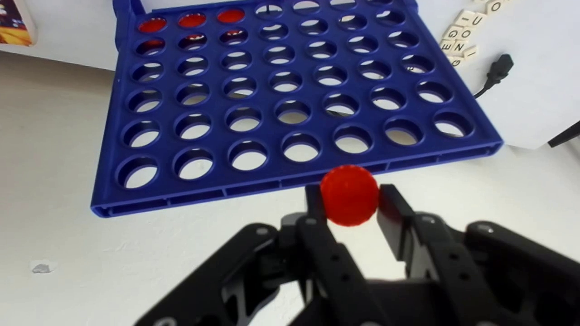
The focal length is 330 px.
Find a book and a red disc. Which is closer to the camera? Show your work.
Book: pixel (16, 25), depth ≈ 30.9 cm
Red disc: pixel (349, 189), depth ≈ 16.2 cm
Comparison: 16.2 < 30.9
Closer to the camera: red disc
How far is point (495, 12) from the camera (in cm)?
42.3
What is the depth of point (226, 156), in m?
0.211
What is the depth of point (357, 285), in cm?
8.5
